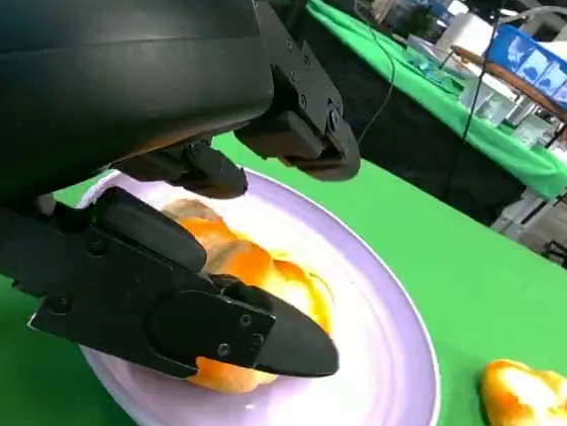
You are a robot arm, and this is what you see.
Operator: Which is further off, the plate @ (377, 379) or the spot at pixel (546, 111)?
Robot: spot at pixel (546, 111)
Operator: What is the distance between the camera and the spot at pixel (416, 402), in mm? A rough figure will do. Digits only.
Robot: 192
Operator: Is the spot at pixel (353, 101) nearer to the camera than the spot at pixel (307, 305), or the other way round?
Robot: spot at pixel (307, 305)
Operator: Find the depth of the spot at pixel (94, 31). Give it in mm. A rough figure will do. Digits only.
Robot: 57
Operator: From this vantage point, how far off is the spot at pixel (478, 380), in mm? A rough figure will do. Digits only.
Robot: 259
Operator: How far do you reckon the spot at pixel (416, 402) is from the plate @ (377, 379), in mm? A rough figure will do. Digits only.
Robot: 24
